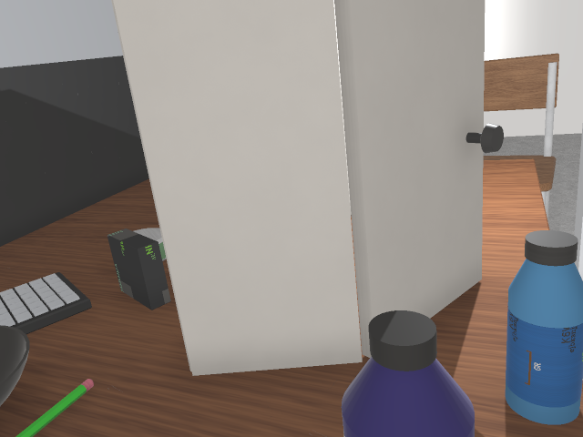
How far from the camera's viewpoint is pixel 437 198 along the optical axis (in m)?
0.466

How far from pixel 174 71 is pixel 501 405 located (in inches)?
13.75

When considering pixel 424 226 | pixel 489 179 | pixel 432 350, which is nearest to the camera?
pixel 432 350

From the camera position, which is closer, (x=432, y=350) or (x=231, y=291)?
(x=432, y=350)

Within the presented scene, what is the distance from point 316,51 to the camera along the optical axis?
356 mm

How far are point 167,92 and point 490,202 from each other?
60.0cm

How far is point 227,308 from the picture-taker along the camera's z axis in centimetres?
42.5

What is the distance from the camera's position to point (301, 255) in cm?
40.9

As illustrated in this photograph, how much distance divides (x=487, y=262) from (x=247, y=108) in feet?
1.246

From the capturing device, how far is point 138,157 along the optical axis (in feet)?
4.000

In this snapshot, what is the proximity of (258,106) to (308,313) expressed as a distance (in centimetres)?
18.2

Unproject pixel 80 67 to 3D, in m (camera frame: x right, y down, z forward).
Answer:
(-0.460, -0.329, 1.039)

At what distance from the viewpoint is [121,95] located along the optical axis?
3.804 feet

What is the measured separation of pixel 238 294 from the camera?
420mm

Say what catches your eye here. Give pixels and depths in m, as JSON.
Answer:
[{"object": "bottle", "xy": [547, 330], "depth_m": 0.334}, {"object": "box", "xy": [139, 268], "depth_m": 0.561}]

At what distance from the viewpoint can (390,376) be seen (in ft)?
0.734

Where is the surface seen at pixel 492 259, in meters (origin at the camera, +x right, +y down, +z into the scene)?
(0.241, 0.050, 0.608)

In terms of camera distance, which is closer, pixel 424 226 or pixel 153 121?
pixel 153 121
